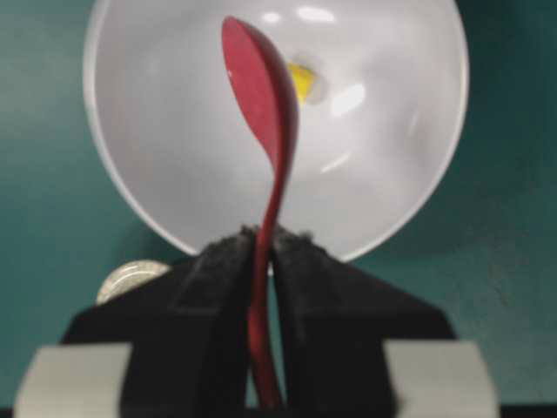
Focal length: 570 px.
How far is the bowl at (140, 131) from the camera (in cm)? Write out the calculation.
Physical size ≈ 15.2 cm
Edge pixels: (91, 130), (460, 130)
Size in the image = 460 − 91 = 369 px
Depth = focal length × physical size / size in the image = 570 × 15.2 / 369 = 23.5 cm
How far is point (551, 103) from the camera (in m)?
0.269
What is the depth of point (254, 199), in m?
0.275
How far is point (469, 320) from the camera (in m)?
0.296
